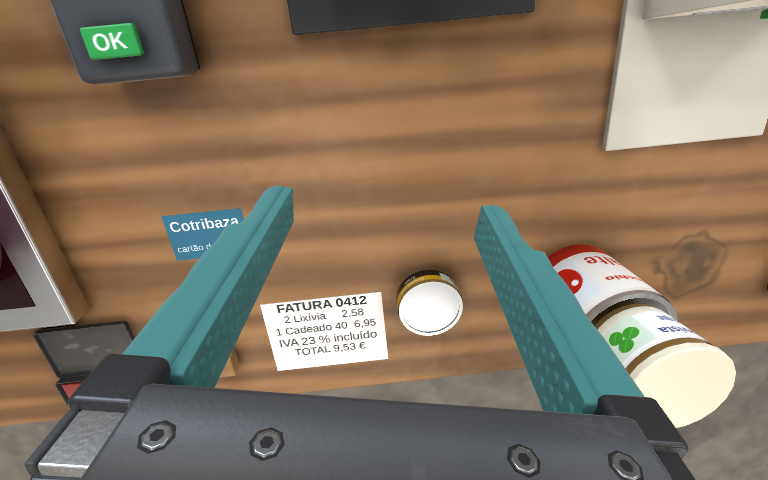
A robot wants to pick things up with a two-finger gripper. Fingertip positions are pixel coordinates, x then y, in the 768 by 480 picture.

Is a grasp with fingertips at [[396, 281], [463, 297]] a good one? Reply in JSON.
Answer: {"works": true}

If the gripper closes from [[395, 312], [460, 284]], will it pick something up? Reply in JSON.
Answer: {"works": true}

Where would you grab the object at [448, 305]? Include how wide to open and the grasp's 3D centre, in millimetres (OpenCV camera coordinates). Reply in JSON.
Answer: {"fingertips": [[391, 307], [463, 287]], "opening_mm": 90, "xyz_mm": [53, 70, 464]}

